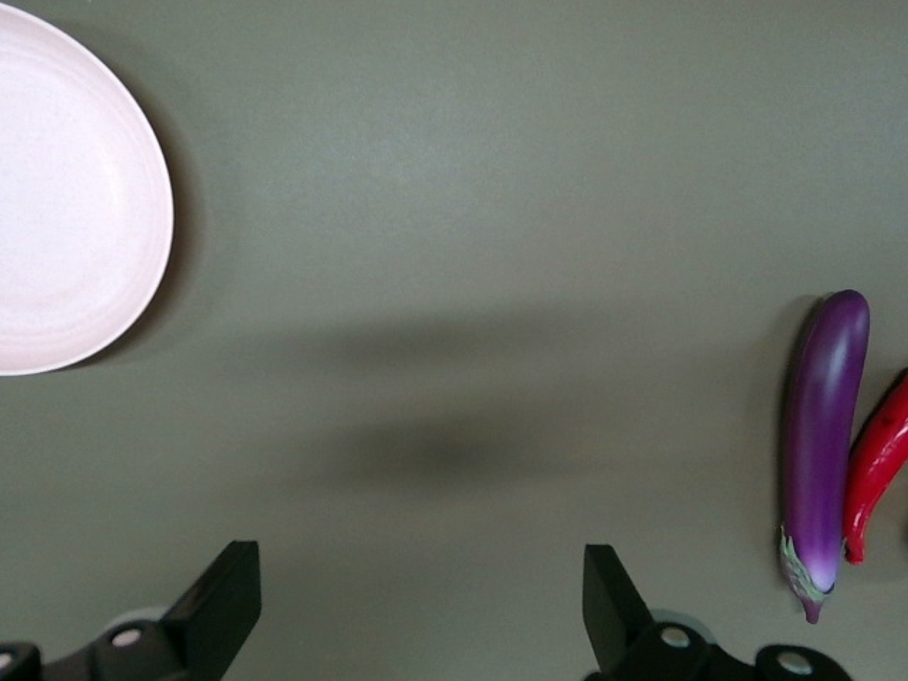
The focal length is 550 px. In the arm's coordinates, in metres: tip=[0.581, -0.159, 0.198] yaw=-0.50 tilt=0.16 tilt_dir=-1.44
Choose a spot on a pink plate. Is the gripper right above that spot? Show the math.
Pink plate: pixel (87, 199)
Spot straight below the gripper: (413, 377)
Error right in the image ≈ -0.185 m
Error up in the image ≈ 0.115 m
Image right, in the arm's axes = (cos(yaw), sin(yaw)) = (cos(-0.50), sin(-0.50)) = (0.878, -0.479)
Image up, in the arm's axes = (-sin(yaw), cos(yaw)) = (0.479, 0.878)
Move = error right × image right + error up × image up = -0.185 × (0.878, -0.479) + 0.115 × (0.479, 0.878) = (-0.107, 0.190) m
New position = tip + move = (0.581, -0.159) + (-0.107, 0.190) = (0.474, 0.031) m
Distance to move = √((-0.107)² + 0.190²) = 0.218 m
Lined up (within 0.02 m)? 0.218 ≥ 0.02, so no
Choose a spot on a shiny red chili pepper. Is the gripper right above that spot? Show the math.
Shiny red chili pepper: pixel (881, 447)
Spot straight below the gripper: (413, 377)
Error right in the image ≈ 0.328 m
Error up in the image ≈ -0.061 m
Image right, in the arm's axes = (cos(yaw), sin(yaw)) = (cos(-0.50), sin(-0.50)) = (0.878, -0.479)
Image up, in the arm's axes = (-sin(yaw), cos(yaw)) = (0.479, 0.878)
Move = error right × image right + error up × image up = 0.328 × (0.878, -0.479) + (-0.061) × (0.479, 0.878) = (0.259, -0.211) m
New position = tip + move = (0.581, -0.159) + (0.259, -0.211) = (0.840, -0.370) m
Distance to move = √(0.259² + (-0.211)²) = 0.334 m
Lined up (within 0.02 m)? 0.334 ≥ 0.02, so no
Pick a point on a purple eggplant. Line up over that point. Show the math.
Purple eggplant: pixel (827, 368)
Spot straight below the gripper: (413, 377)
Error right in the image ≈ 0.268 m
Error up in the image ≈ 0.003 m
Image right, in the arm's axes = (cos(yaw), sin(yaw)) = (cos(-0.50), sin(-0.50)) = (0.878, -0.479)
Image up, in the arm's axes = (-sin(yaw), cos(yaw)) = (0.479, 0.878)
Move = error right × image right + error up × image up = 0.268 × (0.878, -0.479) + 0.003 × (0.479, 0.878) = (0.237, -0.126) m
New position = tip + move = (0.581, -0.159) + (0.237, -0.126) = (0.818, -0.285) m
Distance to move = √(0.237² + (-0.126)²) = 0.268 m
Lined up before moving (within 0.02 m)? 0.268 ≥ 0.02, so no
